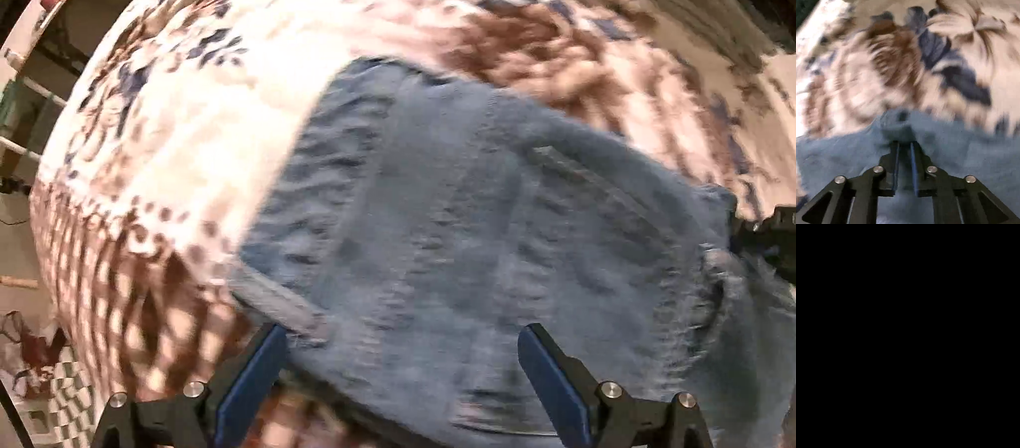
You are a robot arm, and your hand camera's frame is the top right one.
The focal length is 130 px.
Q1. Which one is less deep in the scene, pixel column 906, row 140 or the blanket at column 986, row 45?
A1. pixel column 906, row 140

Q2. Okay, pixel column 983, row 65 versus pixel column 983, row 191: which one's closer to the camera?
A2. pixel column 983, row 191

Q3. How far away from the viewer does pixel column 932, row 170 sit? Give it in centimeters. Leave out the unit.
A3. 7.1

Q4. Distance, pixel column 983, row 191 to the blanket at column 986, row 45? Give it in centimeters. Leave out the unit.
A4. 20.0

